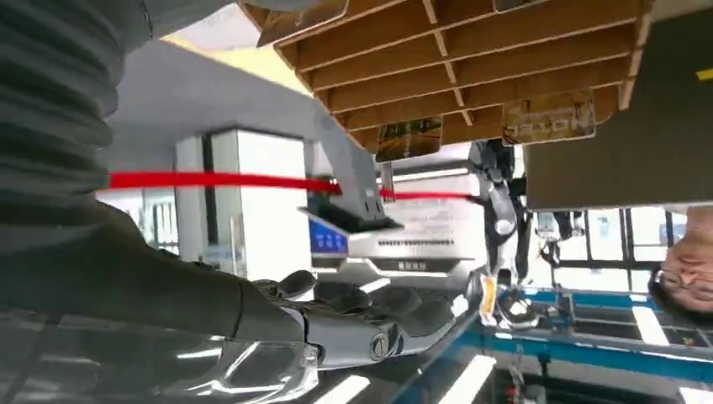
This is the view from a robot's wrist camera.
Question: In this picture, how far from the camera is point (524, 98)?
Answer: 25 cm

Question: Which object has the greater depth, point (456, 217) or point (600, 39)?
Answer: point (456, 217)

Question: What's the distance from my viewpoint to point (641, 367)?
Answer: 365 cm

Question: What's the camera's distance to point (395, 268)?
Answer: 846 cm

Question: Determine whether point (566, 150) or point (689, 375) is closer to the camera.
Answer: point (566, 150)

